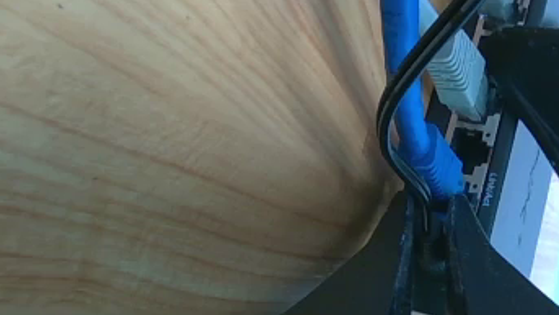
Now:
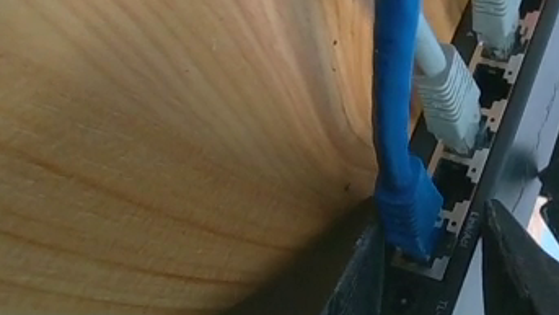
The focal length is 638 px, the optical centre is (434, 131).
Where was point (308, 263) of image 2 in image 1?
on the gripper
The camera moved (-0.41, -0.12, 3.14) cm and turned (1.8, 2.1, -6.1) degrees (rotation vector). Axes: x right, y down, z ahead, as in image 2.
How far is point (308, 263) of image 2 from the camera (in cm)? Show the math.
Match in image 1: it moves with the camera, so can't triangulate
Depth ≈ 10.3 cm
